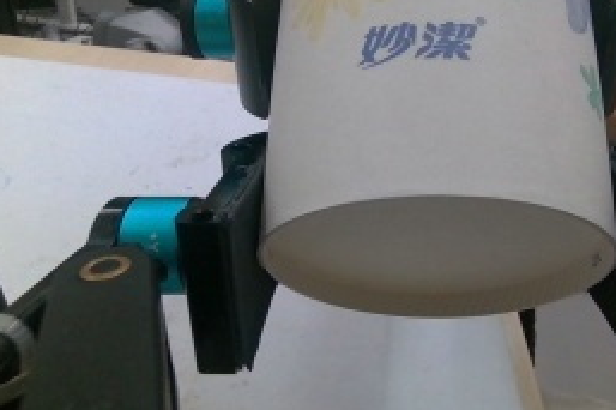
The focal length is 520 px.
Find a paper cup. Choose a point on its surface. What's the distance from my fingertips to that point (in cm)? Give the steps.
Where the fingertips would meet: at (423, 200), depth ≈ 11.4 cm
Paper cup: at (437, 207), depth ≈ 6.9 cm
Ahead = object depth - fingertip depth = 6.9 - 11.4 = -4.5 cm
Right of the fingertips ≈ -0.2 cm
Down from the fingertips ≈ -0.2 cm
Total distance = sqrt(ahead^2 + right^2 + down^2) = sqrt((-4.5)^2 + (-0.2)^2 + (-0.2)^2) = 4.5 cm
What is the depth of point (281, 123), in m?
0.082
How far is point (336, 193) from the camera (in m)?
0.070
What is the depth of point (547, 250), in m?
0.078
